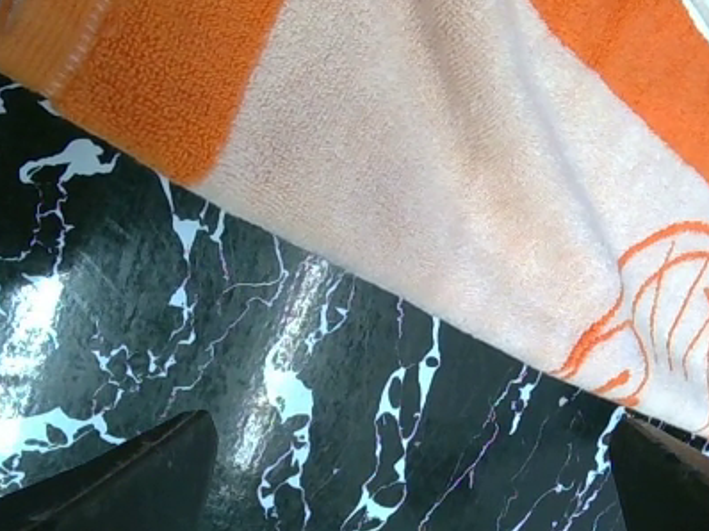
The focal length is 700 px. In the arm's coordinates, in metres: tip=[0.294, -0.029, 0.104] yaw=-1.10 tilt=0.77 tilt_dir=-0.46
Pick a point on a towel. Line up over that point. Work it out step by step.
Towel: at (508, 111)
Going straight down, the gripper lands at: (228, 298)
Error right in the picture ≈ 0.092 m
Error up in the picture ≈ 0.053 m
Picture right, in the arm's axes = (cos(yaw), sin(yaw)) = (cos(-1.10), sin(-1.10)) = (0.454, -0.891)
Picture up, in the arm's axes = (-sin(yaw), cos(yaw)) = (0.891, 0.454)
Move = error right · picture right + error up · picture up = 0.092 · (0.454, -0.891) + 0.053 · (0.891, 0.454) = (0.089, -0.058) m
Target = tip + move = (0.294, -0.029) + (0.089, -0.058) = (0.383, -0.087) m
Length of the move = √(0.089² + (-0.058)²) = 0.106 m
Lined up before the move (within 0.02 m)? 0.106 ≥ 0.02, so no
